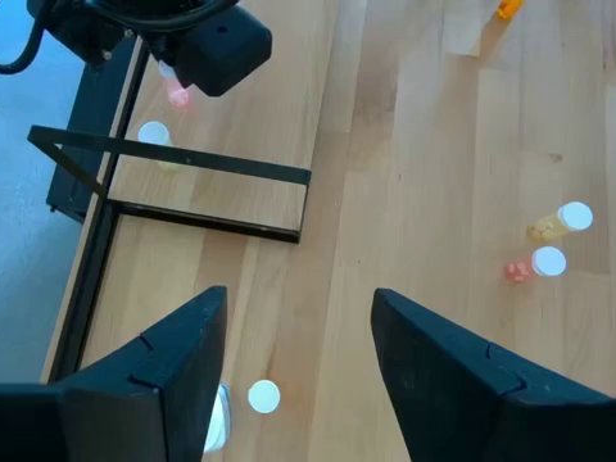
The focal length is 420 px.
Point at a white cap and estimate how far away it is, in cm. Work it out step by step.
Pixel: (547, 258)
Edge pixels: (533, 261), (565, 261)
Span in the image = 565 - 533 = 32 px
True span: about 2.8 cm
Distance = focal length * true span / span in the image = 420 * 2.8 / 32 = 36.8 cm
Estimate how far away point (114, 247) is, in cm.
45.5
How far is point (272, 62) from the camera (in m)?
0.459
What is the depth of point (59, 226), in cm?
126.4
